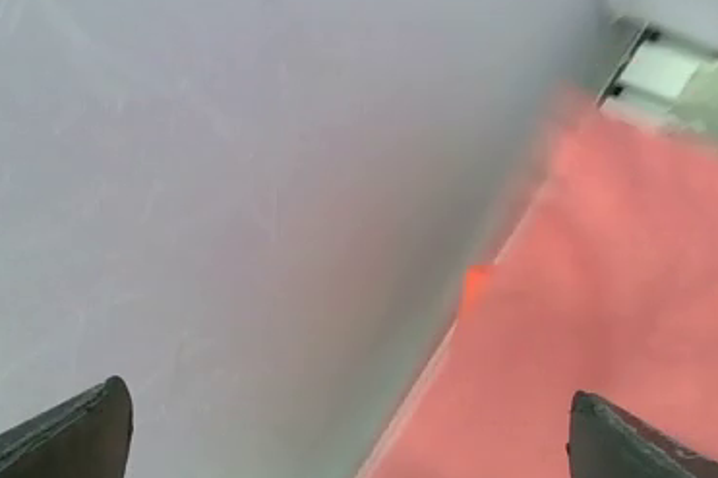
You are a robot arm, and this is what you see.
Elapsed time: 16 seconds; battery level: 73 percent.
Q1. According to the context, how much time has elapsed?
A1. 16 seconds

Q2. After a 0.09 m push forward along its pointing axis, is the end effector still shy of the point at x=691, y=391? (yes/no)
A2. No.

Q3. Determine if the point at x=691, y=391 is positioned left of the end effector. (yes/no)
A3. No.

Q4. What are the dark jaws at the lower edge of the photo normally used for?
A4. Gripping and holding objects

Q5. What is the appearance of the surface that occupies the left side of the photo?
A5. A plain, light grey surface

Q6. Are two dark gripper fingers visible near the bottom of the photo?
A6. Yes, two dark gripper fingers are visible there.

